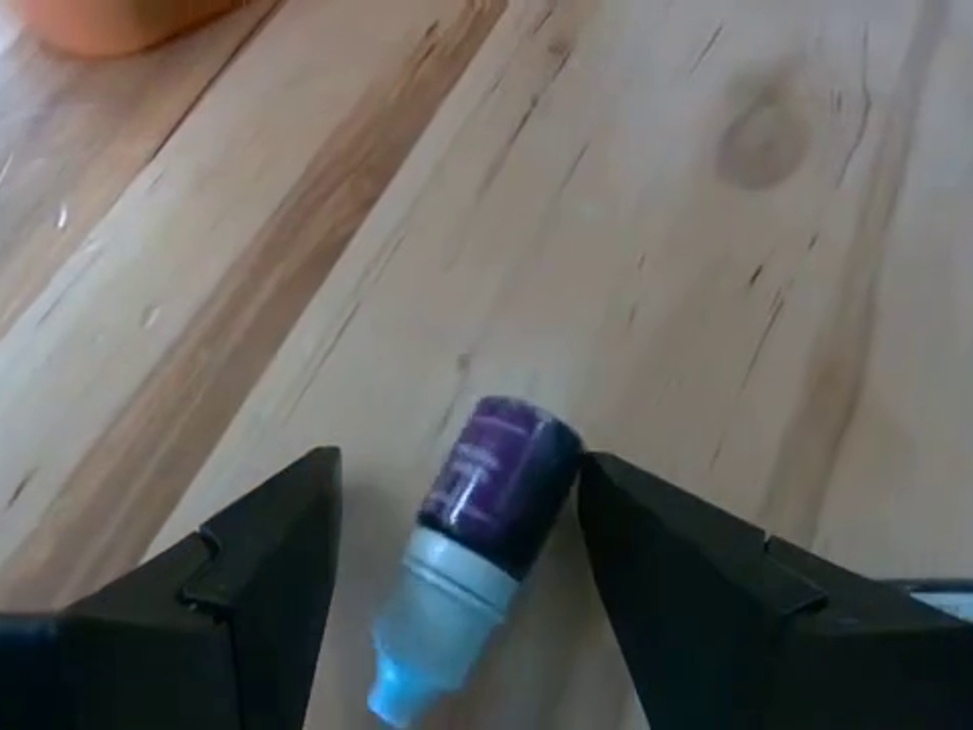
the purple-labelled bottle seen at (485, 518) depth estimate ... 4 in
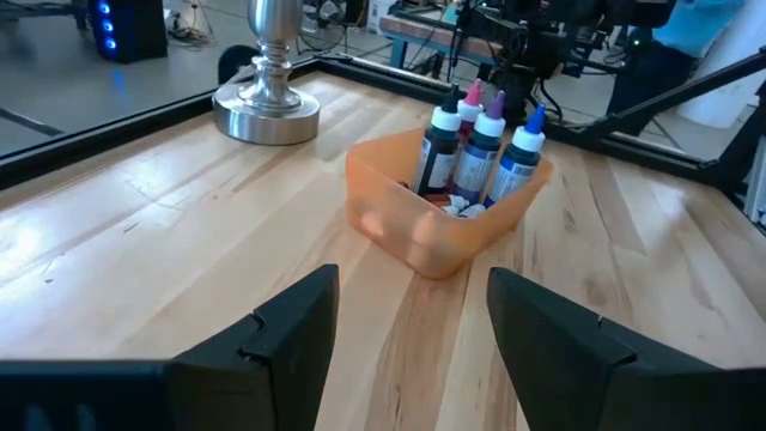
the orange box seen at (435, 240) depth estimate ... 12 in
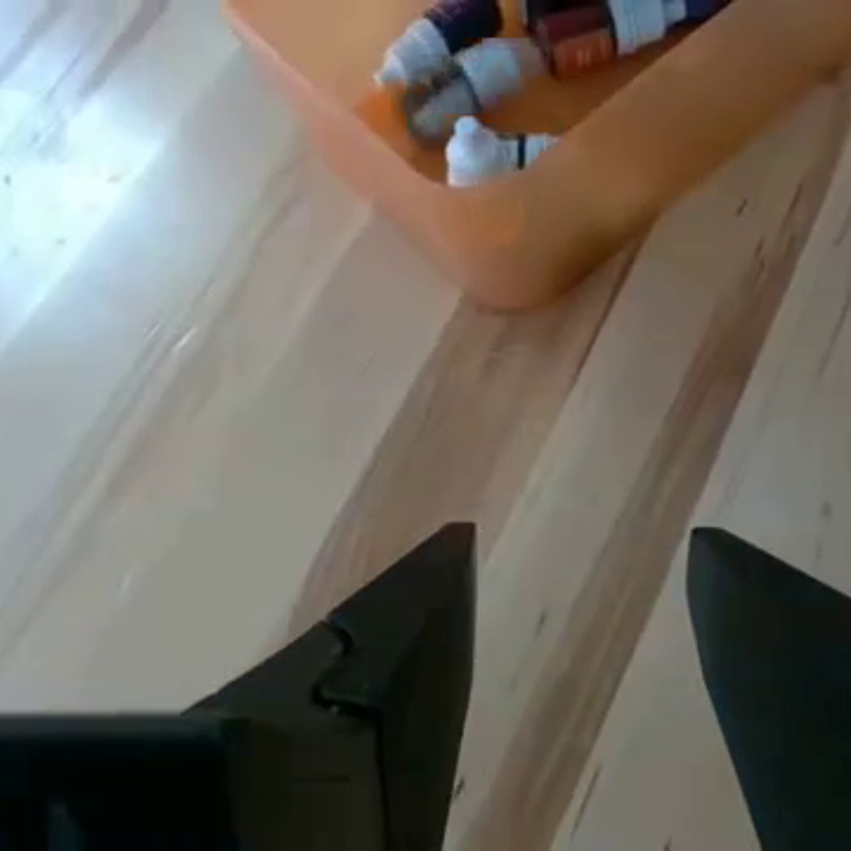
the orange box seen at (653, 117) depth estimate ... 8 in
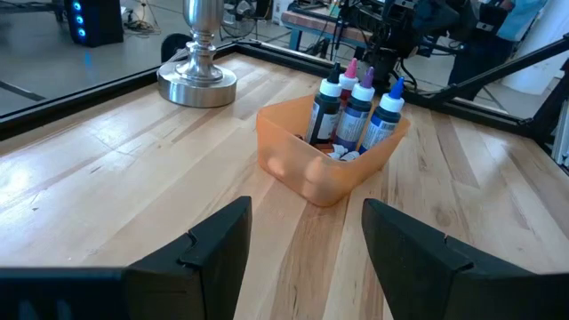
the bottle seen at (386, 116) depth estimate ... 15 in
